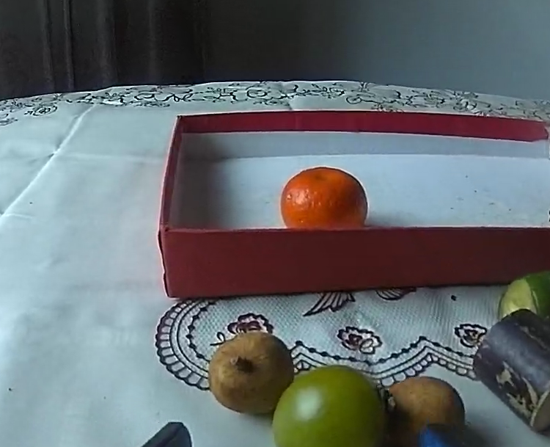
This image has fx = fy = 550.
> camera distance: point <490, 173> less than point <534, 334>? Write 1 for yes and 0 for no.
0
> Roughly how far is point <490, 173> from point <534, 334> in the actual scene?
About 24.2 cm.
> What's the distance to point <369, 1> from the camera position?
About 113.9 cm.
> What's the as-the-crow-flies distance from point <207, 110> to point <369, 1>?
About 77.9 cm.
